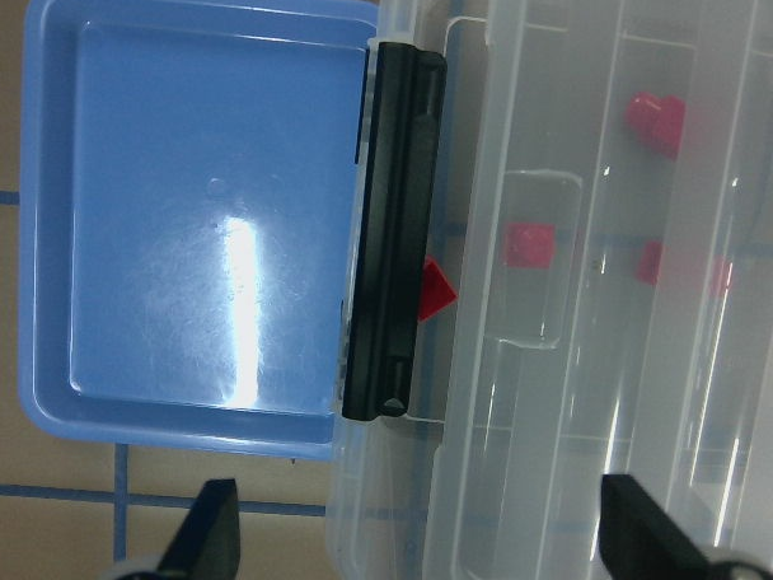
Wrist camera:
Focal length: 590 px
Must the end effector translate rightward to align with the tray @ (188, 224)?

No

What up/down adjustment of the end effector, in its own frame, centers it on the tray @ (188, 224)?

Up 2.5 inches

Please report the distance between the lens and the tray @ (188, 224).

17.6 inches

